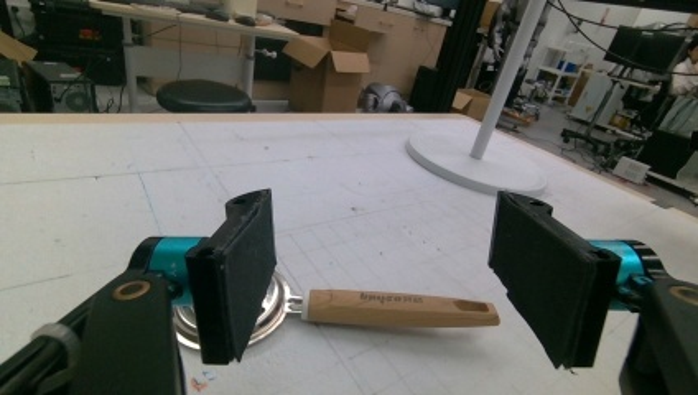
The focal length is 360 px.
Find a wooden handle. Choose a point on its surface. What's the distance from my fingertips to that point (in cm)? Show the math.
Where the fingertips would meet: pixel (379, 221), depth ≈ 11.4 cm
Wooden handle: pixel (333, 306), depth ≈ 21.7 cm
Forward = object depth − fingertip depth = 21.7 − 11.4 = 10.3 cm
Right of the fingertips ≈ -1.9 cm
Down from the fingertips ≈ 5.9 cm
Straight-line distance = √(forward² + right² + down²) = √(10.3² + (-1.9)² + 5.9²) = 12.0 cm
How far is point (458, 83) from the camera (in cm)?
170.0
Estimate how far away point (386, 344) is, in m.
0.220
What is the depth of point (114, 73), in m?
2.439
